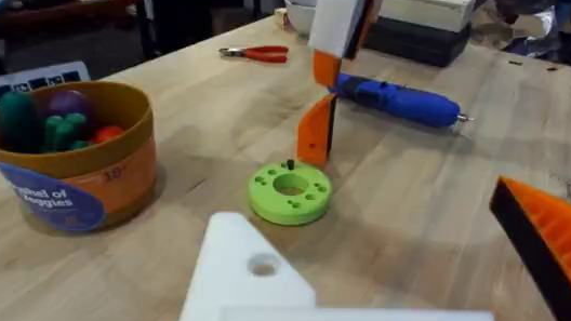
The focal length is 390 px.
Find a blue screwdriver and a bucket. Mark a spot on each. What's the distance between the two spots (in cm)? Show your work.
Blue screwdriver: pixel (420, 106), depth ≈ 56.5 cm
Bucket: pixel (85, 187), depth ≈ 33.9 cm
Offset across the image ≈ 36.5 cm
Depth offset = 56.5 - 33.9 = 22.6 cm
Distance = √(offset across the image² + depth offset²) = √(36.5² + 22.6²) = 42.9 cm
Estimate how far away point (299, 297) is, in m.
0.125
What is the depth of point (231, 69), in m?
0.709
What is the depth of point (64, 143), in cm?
35.5
